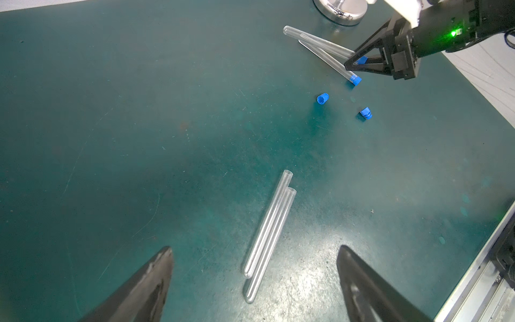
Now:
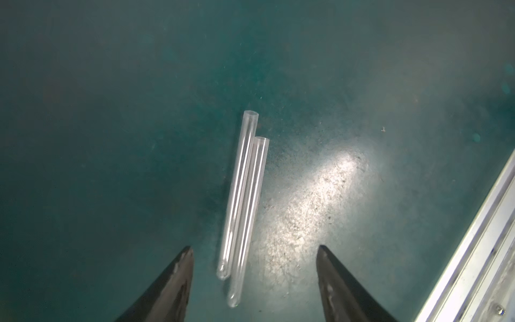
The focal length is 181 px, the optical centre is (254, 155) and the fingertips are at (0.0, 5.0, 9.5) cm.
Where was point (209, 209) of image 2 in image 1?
[247, 224]
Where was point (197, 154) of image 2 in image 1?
[250, 186]
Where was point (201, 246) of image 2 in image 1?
[236, 249]
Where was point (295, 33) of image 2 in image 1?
[322, 135]
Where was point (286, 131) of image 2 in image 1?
[307, 191]
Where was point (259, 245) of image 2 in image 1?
[274, 264]
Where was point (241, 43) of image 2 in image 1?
[290, 131]
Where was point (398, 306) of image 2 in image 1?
out of view
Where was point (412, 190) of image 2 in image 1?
[391, 264]
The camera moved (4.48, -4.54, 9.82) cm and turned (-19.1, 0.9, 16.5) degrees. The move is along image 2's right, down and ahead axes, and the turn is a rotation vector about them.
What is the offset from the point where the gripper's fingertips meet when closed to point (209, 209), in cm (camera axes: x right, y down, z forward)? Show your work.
In image 1: (247, 224)
Lens distortion: small
Corrected for the turn = (247, 224) rotated by (19.1, -0.9, -16.5) degrees = (255, 161)
Shift in y = 161 - 209 = -48 px
Pixels from centre = 161 - 155 = 6 px
Depth = (focal length × move down - pixels from centre × move ahead) / shift = (181 × (-4.54) - 6 × 9.82) / (-48) = (-821.74 - 58.92) / (-48) = -880.66 / (-48) = 18.3 cm
Right of the camera ≈ -4.6 cm
Down from the camera ≈ 5.2 cm
From the fingertips = (right, down, depth) - fingertips = (-4.6, 5.2, 18.3) - (0.0, 5.0, 9.5) = (-4.6, 0.2, 8.8) cm
Between the fingers? no
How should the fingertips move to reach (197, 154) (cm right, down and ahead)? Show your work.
In image 1: (250, 186)
Lens distortion: small
Corrected for the turn = (250, 186) rotated by (19.1, -0.9, -16.5) degrees = (247, 126)
Shift in x = 247 - 197 = 50 px
Pixels from centre = 247 - 254 = -7 px
Depth = (focal length × move right - pixels from centre × move ahead) / shift = (181 × 4.48 - (-7) × 9.82) / 50 = (810.88 - (-68.74)) / 50 = 879.62 / 50 = 17.6 cm
Right of the camera = (x - centre x) × depth / focal length = (197 - 254) × 17.6 / 181 = -5.5 cm
Down from the camera = (y - centre y) × depth / focal length = (154 - 155) × 17.6 / 181 = -0.1 cm
From the fingertips = (right, down, depth) - fingertips = (-5.5, -0.1, 17.6) - (0.0, 5.0, 9.5) = (-5.5, -5.1, 8.1) cm
Between the fingers? no
